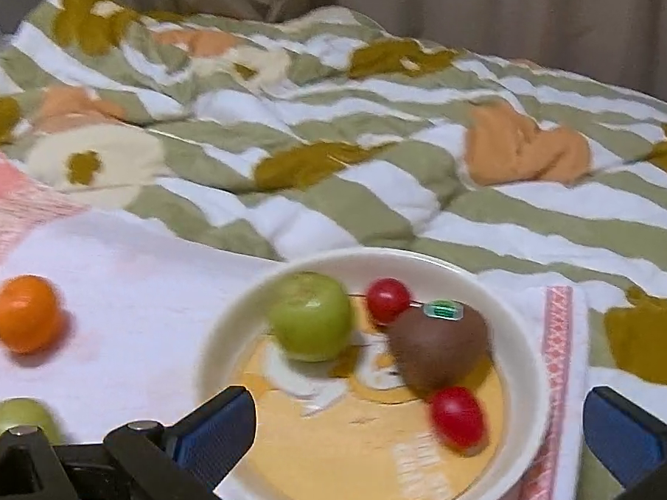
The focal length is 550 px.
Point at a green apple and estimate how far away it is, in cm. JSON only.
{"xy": [310, 317], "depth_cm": 30.5}
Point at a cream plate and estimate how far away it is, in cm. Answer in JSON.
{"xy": [526, 370], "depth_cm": 31.3}
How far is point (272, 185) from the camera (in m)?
0.786
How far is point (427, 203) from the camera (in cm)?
76.5
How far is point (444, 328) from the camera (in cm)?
30.7
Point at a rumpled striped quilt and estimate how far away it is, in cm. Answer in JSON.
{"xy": [379, 164], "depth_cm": 76.4}
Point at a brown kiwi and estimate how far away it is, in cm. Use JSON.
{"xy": [441, 346], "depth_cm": 30.3}
